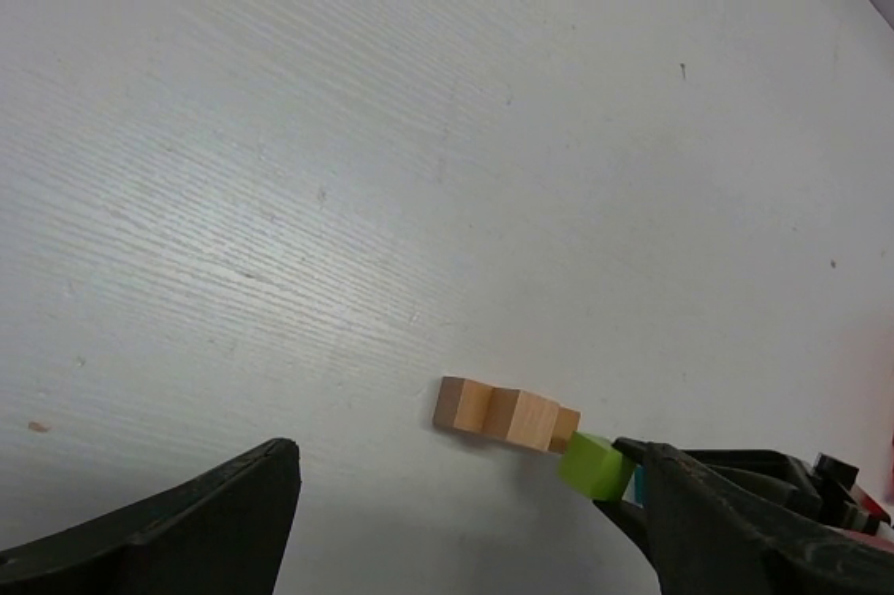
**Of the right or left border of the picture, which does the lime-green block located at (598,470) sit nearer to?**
right

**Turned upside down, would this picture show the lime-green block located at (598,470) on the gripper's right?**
no

